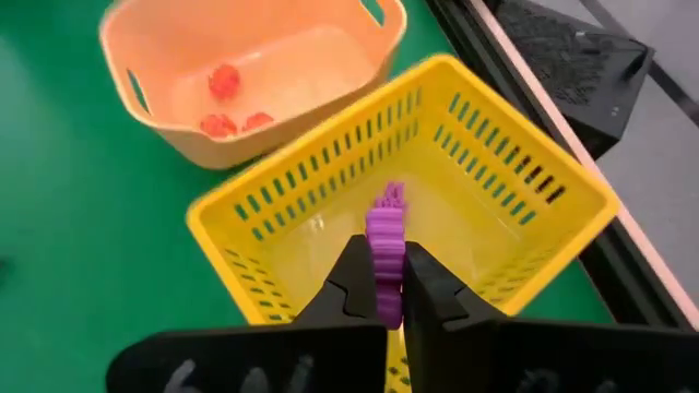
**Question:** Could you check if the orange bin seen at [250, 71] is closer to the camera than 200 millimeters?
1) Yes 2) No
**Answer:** 2

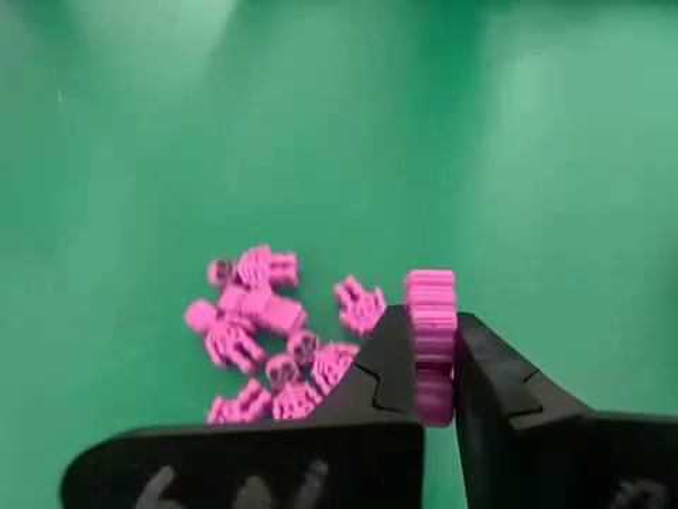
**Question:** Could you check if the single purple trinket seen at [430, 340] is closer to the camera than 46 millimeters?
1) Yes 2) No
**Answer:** 2

